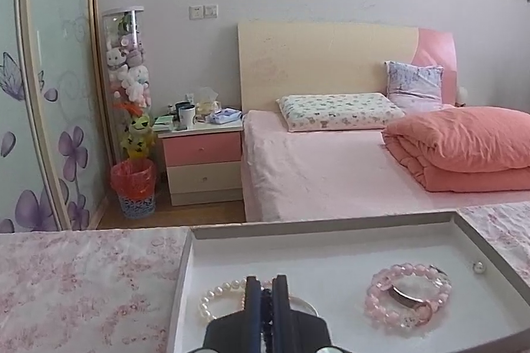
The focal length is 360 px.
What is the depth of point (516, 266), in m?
0.357
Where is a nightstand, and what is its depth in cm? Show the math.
Pixel: (203, 158)
Endpoints: (199, 123), (206, 202)
Apparent size = sqrt((206 - 199)^2 + (202 - 123)^2) = 79 px
Real size ≈ 46.6 cm
Depth = focal length * real size / apparent size = 360 * 46.6 / 79 = 212.4 cm
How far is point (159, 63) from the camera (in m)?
2.080
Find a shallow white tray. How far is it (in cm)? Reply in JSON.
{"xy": [491, 318], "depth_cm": 28.8}
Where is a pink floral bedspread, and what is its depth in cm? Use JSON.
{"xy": [13, 320], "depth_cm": 29.5}
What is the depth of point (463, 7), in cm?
208.8
